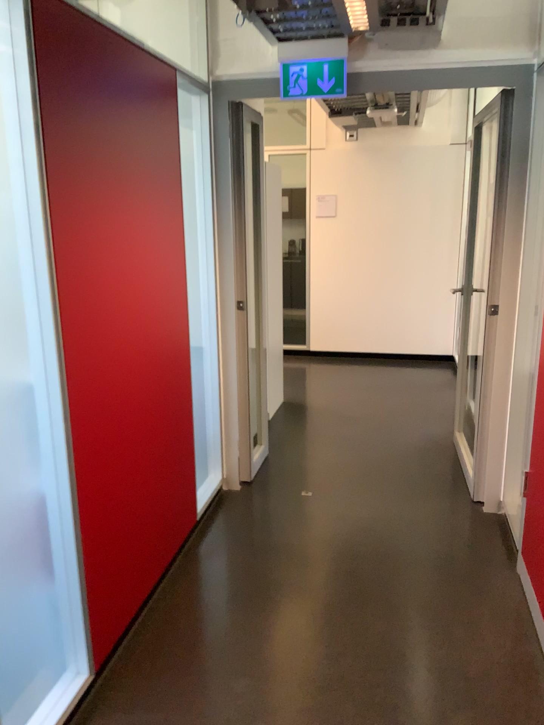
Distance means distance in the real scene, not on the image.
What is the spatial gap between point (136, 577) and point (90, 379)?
865 mm

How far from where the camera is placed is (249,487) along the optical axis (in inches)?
140

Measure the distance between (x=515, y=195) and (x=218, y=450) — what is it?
2032 mm

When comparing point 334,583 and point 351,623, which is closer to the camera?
point 351,623

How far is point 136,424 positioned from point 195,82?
5.80 feet

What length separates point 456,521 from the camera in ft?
10.3

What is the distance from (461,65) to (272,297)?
7.37ft

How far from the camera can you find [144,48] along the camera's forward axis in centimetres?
252

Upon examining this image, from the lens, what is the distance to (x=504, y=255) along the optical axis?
9.51 ft

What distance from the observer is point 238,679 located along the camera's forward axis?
82.4 inches

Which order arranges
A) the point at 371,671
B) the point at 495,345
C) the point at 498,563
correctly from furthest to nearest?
the point at 495,345
the point at 498,563
the point at 371,671

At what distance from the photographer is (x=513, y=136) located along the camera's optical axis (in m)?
2.80

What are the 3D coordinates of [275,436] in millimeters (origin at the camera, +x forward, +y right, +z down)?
(4328, 29, 583)

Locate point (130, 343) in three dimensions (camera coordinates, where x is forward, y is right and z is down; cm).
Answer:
(224, -52, -4)

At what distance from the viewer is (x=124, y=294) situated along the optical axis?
218 centimetres

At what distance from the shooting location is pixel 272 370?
15.4ft

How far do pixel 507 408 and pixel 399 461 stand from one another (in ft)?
3.21

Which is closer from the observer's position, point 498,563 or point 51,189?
point 51,189

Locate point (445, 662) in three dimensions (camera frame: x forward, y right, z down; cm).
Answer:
(215, 62, 109)

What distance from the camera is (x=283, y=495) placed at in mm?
3441

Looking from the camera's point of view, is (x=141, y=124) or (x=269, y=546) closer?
(x=141, y=124)

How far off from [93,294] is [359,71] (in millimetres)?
1754

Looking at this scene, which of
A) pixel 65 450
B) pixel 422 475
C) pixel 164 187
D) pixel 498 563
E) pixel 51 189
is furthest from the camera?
pixel 422 475
